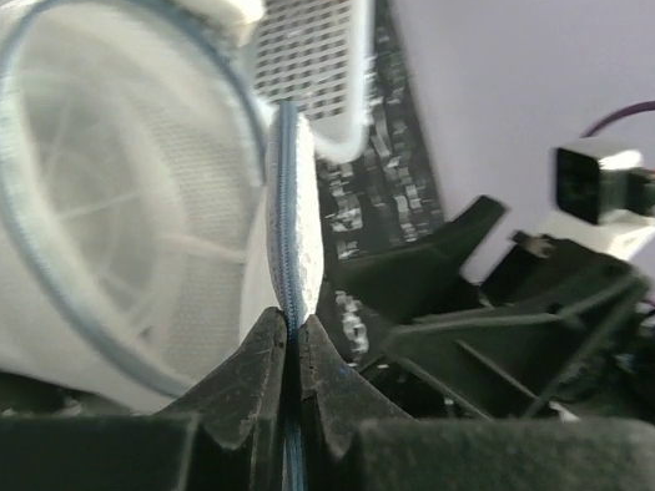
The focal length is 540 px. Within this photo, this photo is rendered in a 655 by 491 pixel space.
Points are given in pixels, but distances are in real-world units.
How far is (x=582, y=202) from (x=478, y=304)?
81mm

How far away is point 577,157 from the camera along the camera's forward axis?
30.5 cm

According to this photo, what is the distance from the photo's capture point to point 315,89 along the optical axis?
0.418 metres

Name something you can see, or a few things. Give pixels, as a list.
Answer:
- mesh laundry bag (67,231)

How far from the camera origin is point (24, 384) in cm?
27.6

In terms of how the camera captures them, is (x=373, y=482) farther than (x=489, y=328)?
No

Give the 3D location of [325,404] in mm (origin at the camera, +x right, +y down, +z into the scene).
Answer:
(0, 25, 83)

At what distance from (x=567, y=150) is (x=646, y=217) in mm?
55

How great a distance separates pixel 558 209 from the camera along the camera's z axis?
329mm

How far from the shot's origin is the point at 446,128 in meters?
0.780

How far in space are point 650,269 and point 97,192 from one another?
0.651 m

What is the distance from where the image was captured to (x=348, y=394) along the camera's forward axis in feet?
0.287

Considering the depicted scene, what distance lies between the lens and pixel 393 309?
1.087 feet

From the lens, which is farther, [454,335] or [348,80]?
[348,80]

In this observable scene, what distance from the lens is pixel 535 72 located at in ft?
2.290

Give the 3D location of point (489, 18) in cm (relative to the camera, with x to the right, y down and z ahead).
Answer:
(21.0, -29.5, 71.6)

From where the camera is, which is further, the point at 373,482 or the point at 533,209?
the point at 533,209

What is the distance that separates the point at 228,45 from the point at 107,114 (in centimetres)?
14.8
